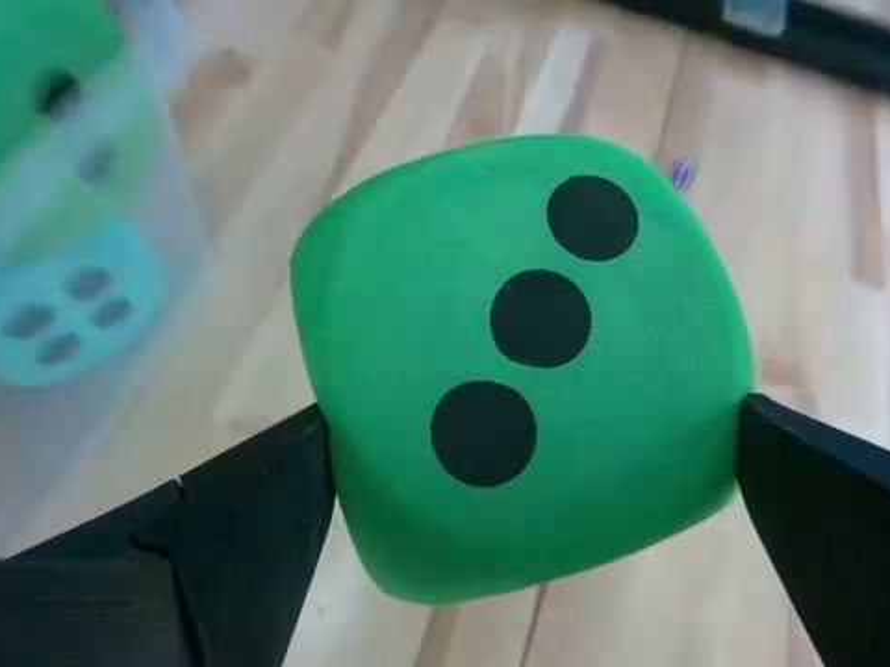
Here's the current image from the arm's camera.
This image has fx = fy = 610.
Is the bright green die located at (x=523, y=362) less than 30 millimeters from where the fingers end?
yes

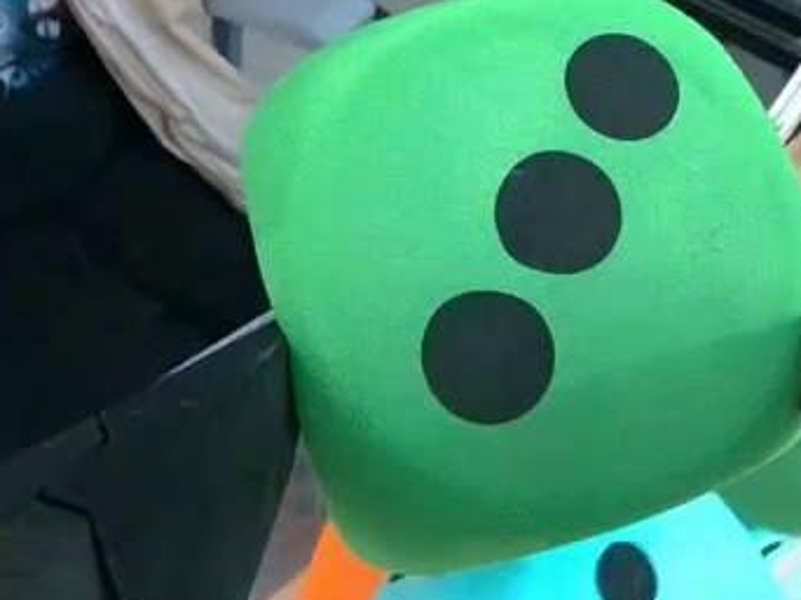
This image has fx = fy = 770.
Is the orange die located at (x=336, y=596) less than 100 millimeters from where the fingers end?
no

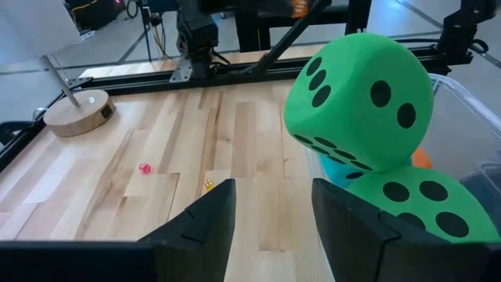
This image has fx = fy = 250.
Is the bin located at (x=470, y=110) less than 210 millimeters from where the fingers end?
no

